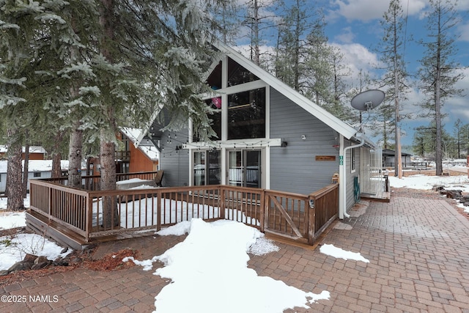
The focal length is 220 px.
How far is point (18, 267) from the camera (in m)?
3.478
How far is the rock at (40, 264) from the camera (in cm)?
346.7
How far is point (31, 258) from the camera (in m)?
3.781
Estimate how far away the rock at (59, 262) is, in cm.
360.2
